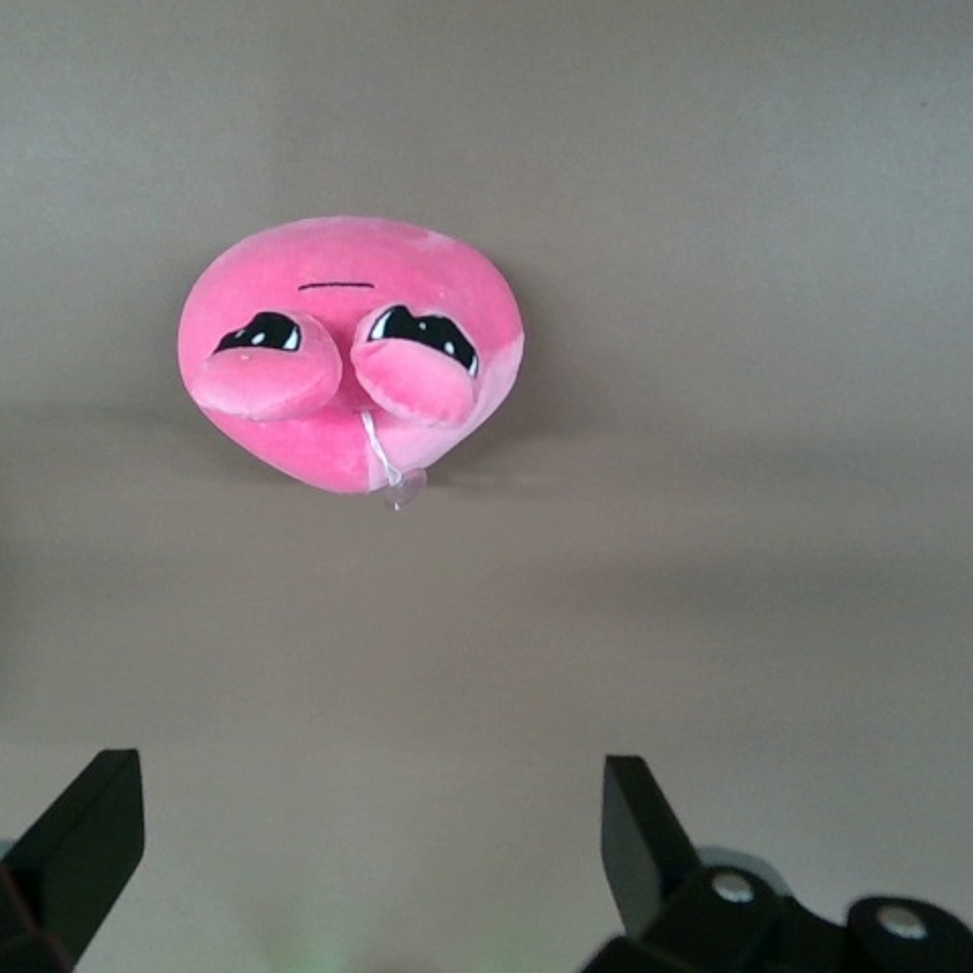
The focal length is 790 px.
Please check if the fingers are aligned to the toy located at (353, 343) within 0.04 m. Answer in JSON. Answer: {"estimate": false}
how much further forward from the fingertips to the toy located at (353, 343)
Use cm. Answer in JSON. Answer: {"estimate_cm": 18.3}
